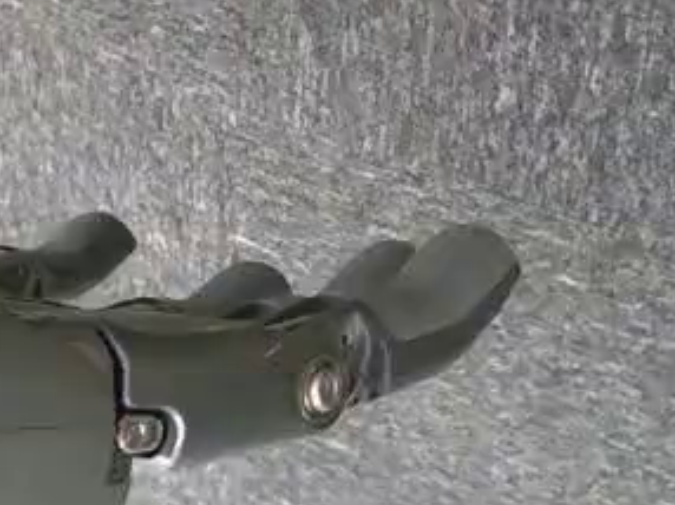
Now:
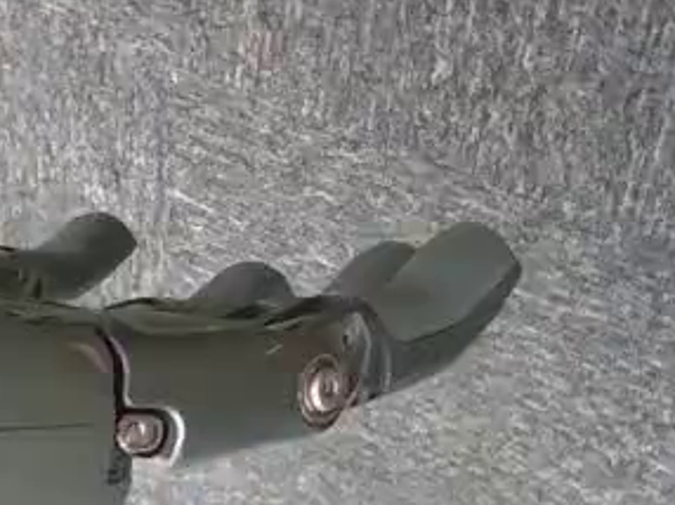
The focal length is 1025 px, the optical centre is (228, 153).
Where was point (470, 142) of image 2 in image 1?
[539, 171]
